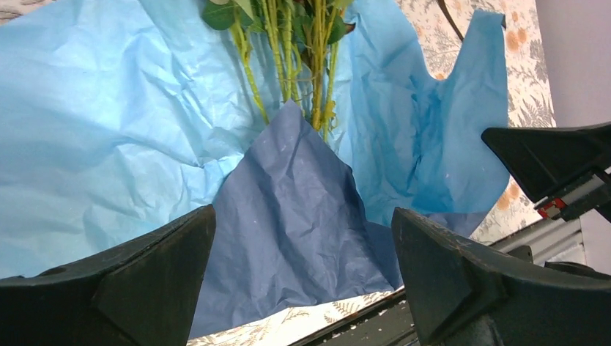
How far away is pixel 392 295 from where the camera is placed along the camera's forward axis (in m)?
0.415

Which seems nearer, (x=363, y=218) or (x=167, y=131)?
(x=167, y=131)

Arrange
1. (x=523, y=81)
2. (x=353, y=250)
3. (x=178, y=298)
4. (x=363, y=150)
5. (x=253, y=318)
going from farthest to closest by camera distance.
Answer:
(x=523, y=81) → (x=363, y=150) → (x=353, y=250) → (x=253, y=318) → (x=178, y=298)

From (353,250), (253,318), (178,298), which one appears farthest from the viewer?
(353,250)

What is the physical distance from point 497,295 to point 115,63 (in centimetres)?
33.0

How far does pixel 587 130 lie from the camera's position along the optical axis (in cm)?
23.2

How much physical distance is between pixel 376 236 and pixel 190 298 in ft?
0.892

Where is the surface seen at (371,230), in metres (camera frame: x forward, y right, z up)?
(0.360, 0.075, -0.066)

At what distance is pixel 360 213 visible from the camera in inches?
14.18

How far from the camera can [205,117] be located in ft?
1.045

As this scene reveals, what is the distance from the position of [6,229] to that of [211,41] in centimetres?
23.8

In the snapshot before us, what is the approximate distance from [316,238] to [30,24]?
1.043ft

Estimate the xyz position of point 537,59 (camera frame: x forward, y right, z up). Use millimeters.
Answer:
(628, 469, 229)

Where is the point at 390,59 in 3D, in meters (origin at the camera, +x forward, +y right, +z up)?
(0.434, 0.117, 0.157)

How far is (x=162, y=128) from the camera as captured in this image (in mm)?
300

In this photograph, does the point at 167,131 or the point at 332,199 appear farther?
the point at 332,199

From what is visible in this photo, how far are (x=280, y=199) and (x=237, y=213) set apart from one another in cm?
4.7

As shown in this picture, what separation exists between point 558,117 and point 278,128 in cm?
66.3

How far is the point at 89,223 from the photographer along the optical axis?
0.879ft

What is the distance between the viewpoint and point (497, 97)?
294 millimetres

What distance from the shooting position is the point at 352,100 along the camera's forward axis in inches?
15.87

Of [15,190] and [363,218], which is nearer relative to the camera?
[15,190]

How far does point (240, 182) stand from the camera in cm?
31.3
